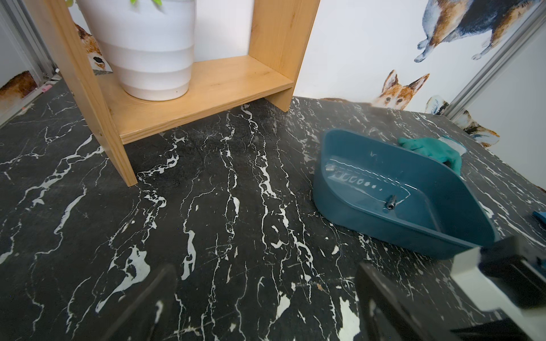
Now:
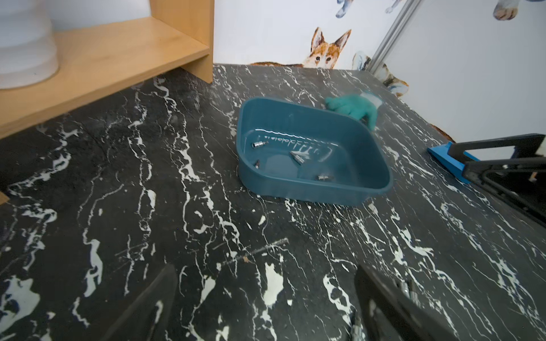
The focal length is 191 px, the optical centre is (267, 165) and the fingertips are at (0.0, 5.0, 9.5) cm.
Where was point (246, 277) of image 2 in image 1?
[320, 306]
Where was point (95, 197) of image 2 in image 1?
[194, 194]
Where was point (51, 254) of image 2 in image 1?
[160, 234]
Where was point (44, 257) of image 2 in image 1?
[155, 236]
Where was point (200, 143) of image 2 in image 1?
[277, 164]
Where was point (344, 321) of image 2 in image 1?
out of view
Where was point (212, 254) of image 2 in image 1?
[287, 272]
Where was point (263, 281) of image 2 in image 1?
[338, 317]
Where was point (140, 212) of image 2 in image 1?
[226, 215]
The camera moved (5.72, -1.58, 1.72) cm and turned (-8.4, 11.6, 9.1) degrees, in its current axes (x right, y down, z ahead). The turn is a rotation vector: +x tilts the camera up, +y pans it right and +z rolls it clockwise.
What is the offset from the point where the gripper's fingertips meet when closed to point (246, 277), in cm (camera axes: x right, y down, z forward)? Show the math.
Match in image 1: (320, 306)
Lens distortion: small
With the camera's turn undone = (320, 306) rotated by (8.4, -11.6, -9.1) degrees = (294, 256)
Shift in x = 294 - 246 = 48 px
Pixels from centre = 294 - 267 = 27 px
Depth = (focal length · move right - pixels from centre · move ahead) / shift = (191 · 5.72 - 27 · 1.72) / 48 = (1092.52 - 46.44) / 48 = 1046.08 / 48 = 21.8 cm
Right of the camera ≈ -2.4 cm
Down from the camera ≈ 12.0 cm
From the fingertips = (right, down, depth) - fingertips = (-2.4, 12.0, 21.8) - (0.0, 5.0, 9.5) = (-2.4, 7.0, 12.3) cm
Between the fingers? no
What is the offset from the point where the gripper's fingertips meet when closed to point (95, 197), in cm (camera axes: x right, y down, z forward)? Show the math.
Match in image 1: (194, 194)
Lens distortion: small
With the camera's turn undone = (194, 194) rotated by (8.4, -11.6, -9.1) degrees = (151, 183)
Shift in x = 151 - 95 = 56 px
Pixels from centre = 151 - 267 = -116 px
Depth = (focal length · move right - pixels from centre · move ahead) / shift = (191 · 5.72 - (-116) · 1.72) / 56 = (1092.52 - (-199.52)) / 56 = 1292.04 / 56 = 23.1 cm
Right of the camera ≈ -20.8 cm
Down from the camera ≈ 3.6 cm
From the fingertips = (right, down, depth) - fingertips = (-20.8, 3.6, 23.1) - (0.0, 5.0, 9.5) = (-20.8, -1.4, 13.6) cm
Between the fingers? no
